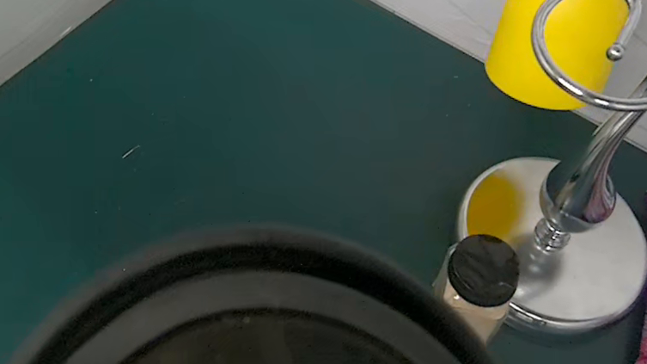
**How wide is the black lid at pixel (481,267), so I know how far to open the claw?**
44 mm.

